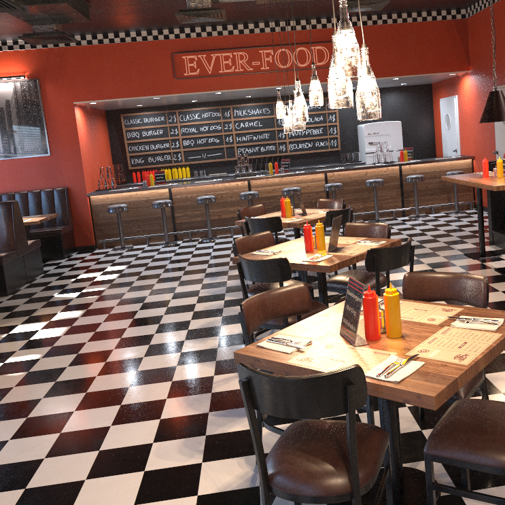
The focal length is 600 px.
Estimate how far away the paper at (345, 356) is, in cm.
241.1
